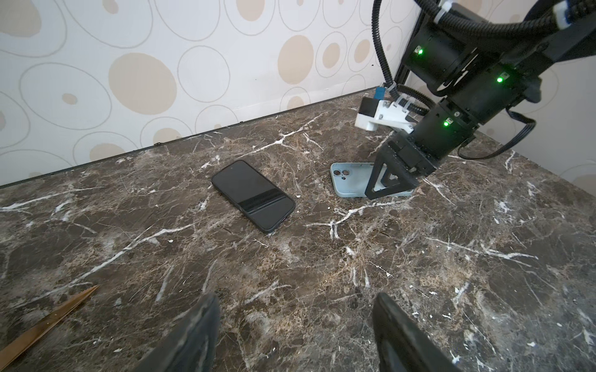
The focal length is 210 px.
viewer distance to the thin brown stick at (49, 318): 23.4 centimeters
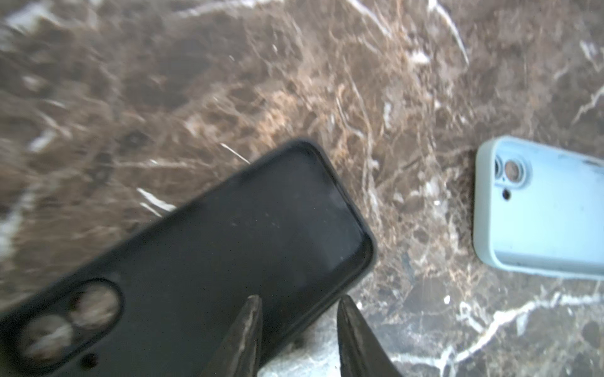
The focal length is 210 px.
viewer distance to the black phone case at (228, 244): 9.8 centimeters
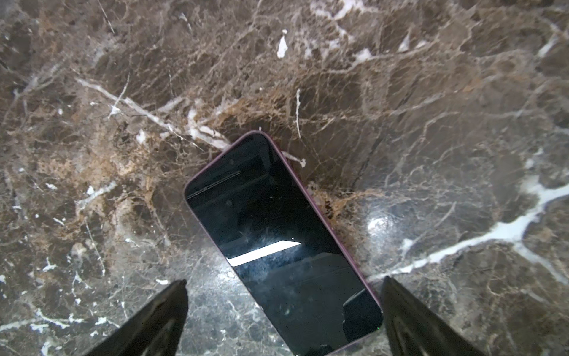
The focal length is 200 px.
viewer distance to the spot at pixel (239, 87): 12.7 centimeters
